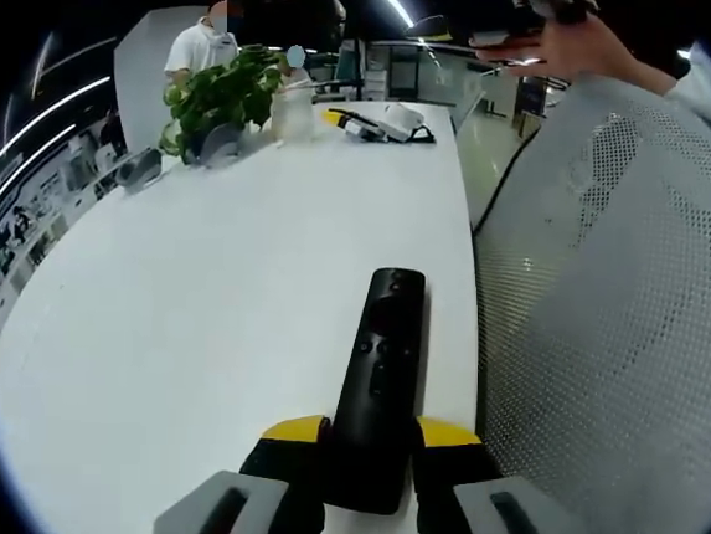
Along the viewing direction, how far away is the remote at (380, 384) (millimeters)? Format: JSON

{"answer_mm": 105}

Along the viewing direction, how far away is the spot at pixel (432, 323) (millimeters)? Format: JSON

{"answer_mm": 162}

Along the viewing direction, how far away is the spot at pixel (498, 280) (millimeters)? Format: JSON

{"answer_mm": 176}

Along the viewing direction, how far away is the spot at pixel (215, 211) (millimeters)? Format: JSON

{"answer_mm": 301}

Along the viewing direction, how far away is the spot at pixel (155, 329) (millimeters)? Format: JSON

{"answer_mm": 166}

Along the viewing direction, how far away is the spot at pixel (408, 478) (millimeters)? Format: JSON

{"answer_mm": 84}

